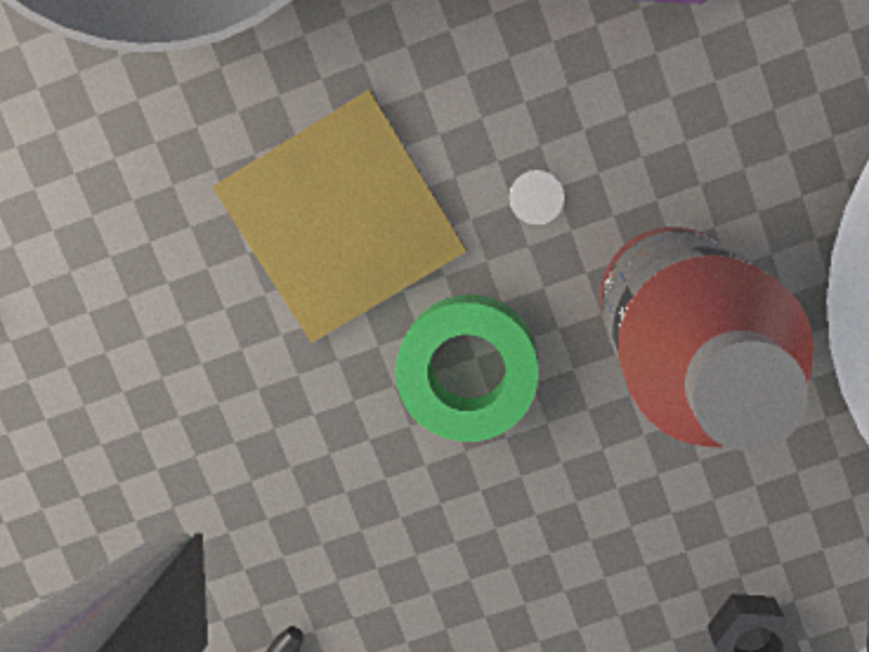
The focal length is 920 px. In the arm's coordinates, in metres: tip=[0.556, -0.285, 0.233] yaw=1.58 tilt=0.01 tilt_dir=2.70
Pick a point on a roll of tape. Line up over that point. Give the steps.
Roll of tape: pixel (454, 407)
Going straight down, the gripper lands at: (533, 286)
Error right in the picture ≈ -0.032 m
Error up in the picture ≈ -0.047 m
Picture right, in the arm's axes = (cos(yaw), sin(yaw)) = (cos(1.58), sin(1.58)) = (-0.009, 1.000)
Picture up, in the arm's axes = (-sin(yaw), cos(yaw)) = (-1.000, -0.009)
Move = error right × picture right + error up × picture up = -0.032 × (-0.009, 1.000) + (-0.047) × (-1.000, -0.009) = (0.047, -0.032) m
Target = tip + move = (0.556, -0.285) + (0.047, -0.032) = (0.603, -0.317) m
Distance to move = √(0.047² + (-0.032)²) = 0.057 m
Lined up before moving (within 0.02 m)? 0.057 ≥ 0.02, so no
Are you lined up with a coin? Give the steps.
Coin: pixel (537, 197)
Going straight down, the gripper lands at: (533, 286)
Error right in the picture ≈ 0.000 m
Error up in the picture ≈ 0.038 m
Picture right, in the arm's axes = (cos(yaw), sin(yaw)) = (cos(1.58), sin(1.58)) = (-0.009, 1.000)
Picture up, in the arm's axes = (-sin(yaw), cos(yaw)) = (-1.000, -0.009)
Move = error right × picture right + error up × picture up = 0.000 × (-0.009, 1.000) + 0.038 × (-1.000, -0.009) = (-0.038, 0.000) m
Target = tip + move = (0.556, -0.285) + (-0.038, 0.000) = (0.518, -0.285) m
Distance to move = √((-0.038)² + 0.000²) = 0.038 m
Lined up (within 0.02 m)? 0.038 ≥ 0.02, so no
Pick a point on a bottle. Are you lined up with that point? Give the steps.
Bottle: pixel (707, 341)
Going straight down, the gripper lands at: (533, 286)
Error right in the picture ≈ 0.048 m
Error up in the picture ≈ 0.008 m (measured parallel to the ground, though from here the point appears below the landing spot)
Picture right, in the arm's axes = (cos(yaw), sin(yaw)) = (cos(1.58), sin(1.58)) = (-0.009, 1.000)
Picture up, in the arm's axes = (-sin(yaw), cos(yaw)) = (-1.000, -0.009)
Move = error right × picture right + error up × picture up = 0.048 × (-0.009, 1.000) + 0.008 × (-1.000, -0.009) = (-0.008, 0.048) m
Target = tip + move = (0.556, -0.285) + (-0.008, 0.048) = (0.548, -0.237) m
Distance to move = √((-0.008)² + 0.048²) = 0.049 m
Lined up (within 0.02 m)? 0.049 ≥ 0.02, so no
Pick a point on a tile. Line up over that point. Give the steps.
Tile: pixel (341, 216)
Going straight down, the gripper lands at: (533, 286)
Error right in the picture ≈ -0.080 m
Error up in the picture ≈ 0.030 m
Picture right, in the arm's axes = (cos(yaw), sin(yaw)) = (cos(1.58), sin(1.58)) = (-0.009, 1.000)
Picture up, in the arm's axes = (-sin(yaw), cos(yaw)) = (-1.000, -0.009)
Move = error right × picture right + error up × picture up = -0.080 × (-0.009, 1.000) + 0.030 × (-1.000, -0.009) = (-0.029, -0.080) m
Target = tip + move = (0.556, -0.285) + (-0.029, -0.080) = (0.527, -0.365) m
Distance to move = √((-0.029)² + (-0.080)²) = 0.085 m
Lined up before moving (within 0.02 m)? 0.085 ≥ 0.02, so no
